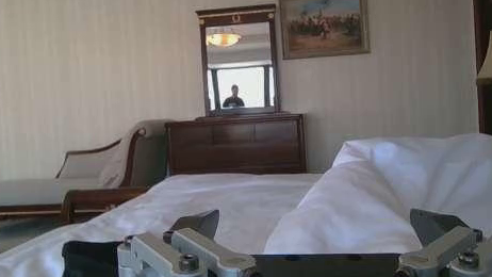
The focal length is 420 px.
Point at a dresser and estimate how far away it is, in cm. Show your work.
Location: (256, 143)
Edges: (168, 144), (304, 143)
Apparent size = sqrt((304 - 168)^2 + (144 - 143)^2) = 136 px
Actual size: about 113.0 cm
Distance from the camera = focal length * actual size / apparent size = 420 * 113.0 / 136 = 349.0 cm
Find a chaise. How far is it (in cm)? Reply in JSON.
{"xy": [102, 177], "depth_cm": 352.2}
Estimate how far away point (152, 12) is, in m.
3.983
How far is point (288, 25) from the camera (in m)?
3.863
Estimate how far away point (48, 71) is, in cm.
409.1
